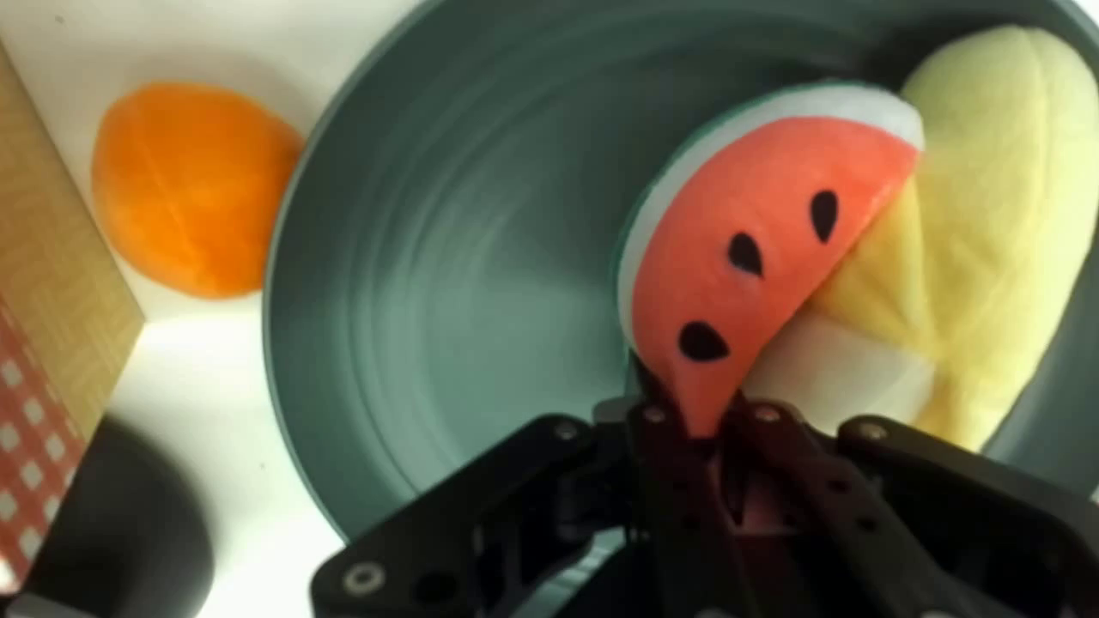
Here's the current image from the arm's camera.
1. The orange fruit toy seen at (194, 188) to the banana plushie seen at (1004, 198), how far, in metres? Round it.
0.19
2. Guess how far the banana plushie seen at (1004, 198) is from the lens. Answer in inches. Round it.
6
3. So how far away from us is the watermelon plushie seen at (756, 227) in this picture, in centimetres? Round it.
14
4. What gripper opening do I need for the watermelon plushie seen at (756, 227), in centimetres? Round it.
4
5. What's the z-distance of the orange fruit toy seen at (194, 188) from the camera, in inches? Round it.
6
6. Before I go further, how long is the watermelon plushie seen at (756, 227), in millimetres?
78
